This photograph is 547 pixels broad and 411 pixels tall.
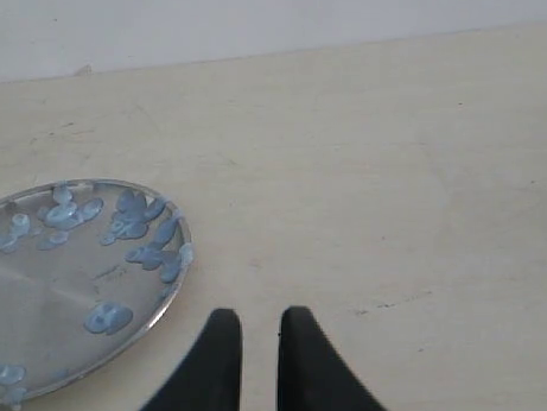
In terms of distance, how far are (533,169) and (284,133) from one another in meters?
0.206

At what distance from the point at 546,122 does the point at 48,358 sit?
1.373 feet

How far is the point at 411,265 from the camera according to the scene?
14.75 inches

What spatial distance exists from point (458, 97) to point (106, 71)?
391mm

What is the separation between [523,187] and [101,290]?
304 mm

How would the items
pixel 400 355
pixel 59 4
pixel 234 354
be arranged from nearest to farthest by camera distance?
pixel 234 354, pixel 400 355, pixel 59 4

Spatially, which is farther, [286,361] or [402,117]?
[402,117]

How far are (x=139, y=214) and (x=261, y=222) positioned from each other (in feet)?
0.301

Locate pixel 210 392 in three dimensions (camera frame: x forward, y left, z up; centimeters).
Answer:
(8.4, 0.9, -2.7)

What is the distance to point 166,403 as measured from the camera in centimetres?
8.1

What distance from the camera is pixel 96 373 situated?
33.3cm

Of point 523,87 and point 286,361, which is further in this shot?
point 523,87

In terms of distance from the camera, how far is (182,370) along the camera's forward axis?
0.298 ft

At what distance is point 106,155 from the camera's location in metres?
0.530

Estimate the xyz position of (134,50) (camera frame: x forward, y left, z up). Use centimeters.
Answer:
(65.4, 15.6, 17.3)

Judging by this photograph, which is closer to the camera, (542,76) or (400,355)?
(400,355)

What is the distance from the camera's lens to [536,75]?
22.10 inches

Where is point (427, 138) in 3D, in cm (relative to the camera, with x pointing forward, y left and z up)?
(49.4, -12.9, 5.6)

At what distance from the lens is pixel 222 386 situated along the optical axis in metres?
0.090

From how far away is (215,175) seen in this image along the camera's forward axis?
48.4 cm

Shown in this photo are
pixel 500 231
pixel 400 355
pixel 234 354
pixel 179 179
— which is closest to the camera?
pixel 234 354

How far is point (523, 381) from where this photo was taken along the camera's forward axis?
0.983ft

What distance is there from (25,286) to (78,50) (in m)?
0.346
